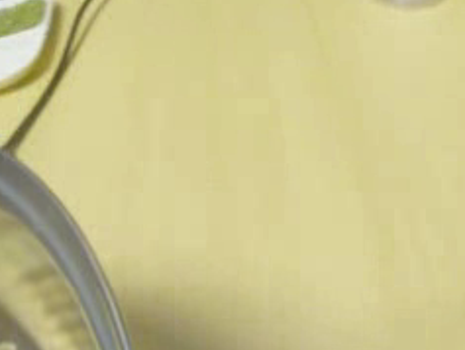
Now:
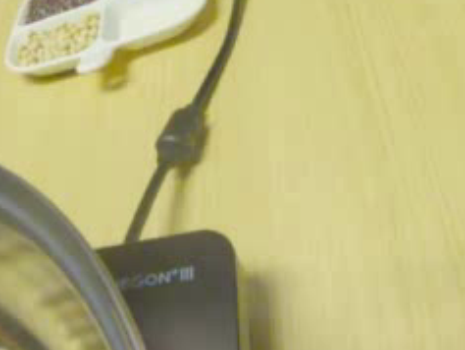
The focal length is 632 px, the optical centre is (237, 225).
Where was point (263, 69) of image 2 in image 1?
[67, 114]
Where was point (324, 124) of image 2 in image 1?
[95, 164]
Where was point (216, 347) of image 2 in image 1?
out of view
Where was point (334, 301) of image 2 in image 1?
hidden
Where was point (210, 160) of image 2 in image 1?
hidden
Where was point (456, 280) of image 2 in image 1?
[151, 295]
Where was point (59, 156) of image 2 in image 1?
out of view
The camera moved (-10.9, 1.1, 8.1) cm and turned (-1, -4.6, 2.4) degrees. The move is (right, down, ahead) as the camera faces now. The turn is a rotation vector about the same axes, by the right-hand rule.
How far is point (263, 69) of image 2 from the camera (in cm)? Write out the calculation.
Same point in image 1: (67, 114)
Lens distortion: too large to triangulate
Estimated depth ~ 37.2 cm
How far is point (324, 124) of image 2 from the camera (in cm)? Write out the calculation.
Same point in image 1: (95, 164)
Lens distortion: too large to triangulate
Estimated depth ~ 32.9 cm
